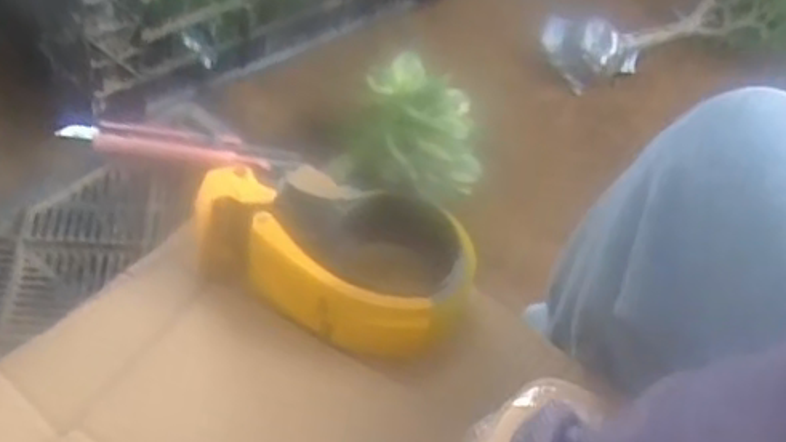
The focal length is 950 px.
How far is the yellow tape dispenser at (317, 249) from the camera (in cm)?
59.8
